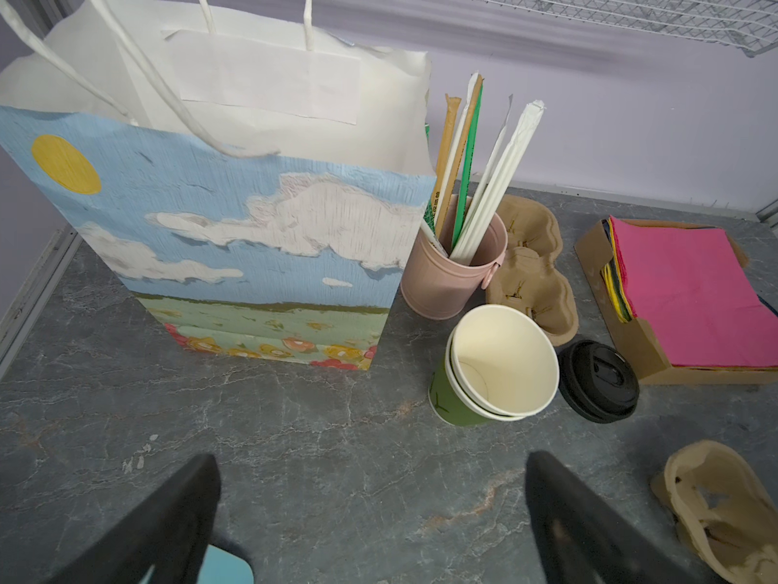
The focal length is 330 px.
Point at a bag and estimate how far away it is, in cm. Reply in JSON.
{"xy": [244, 191], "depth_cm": 16.4}
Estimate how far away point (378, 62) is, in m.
0.218
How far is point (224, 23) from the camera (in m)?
0.211
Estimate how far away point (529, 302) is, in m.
0.435
